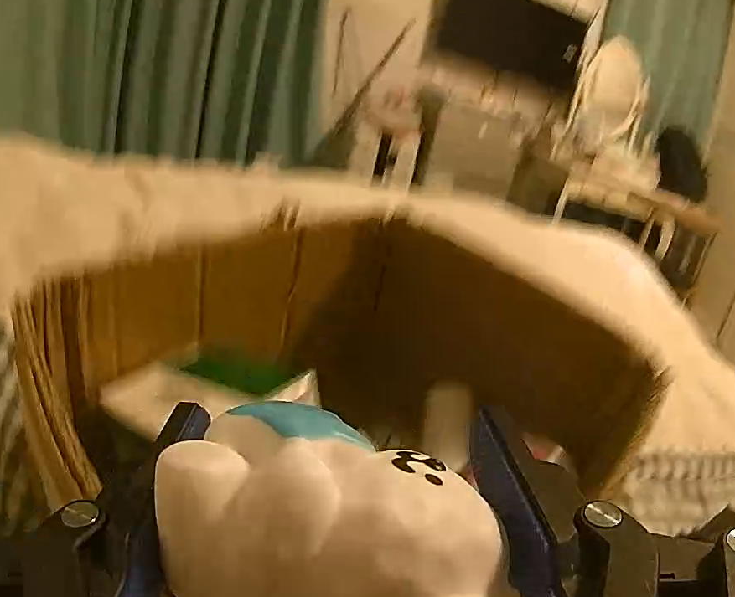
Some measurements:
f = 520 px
Q: What's the distance to the white cloud-shaped toy at (324, 537) from the camera position?
A: Roughly 82 mm
Q: The spot at (452, 60) is it farther from camera than the spot at (695, 388)? (Y/N)
A: Y
Q: Find the distance between the open cardboard box at (493, 295) and the camera.
A: Roughly 328 mm
Q: Quick sanity check: the spot at (547, 23) more than 1300 mm out from the camera? (Y/N)
A: Y
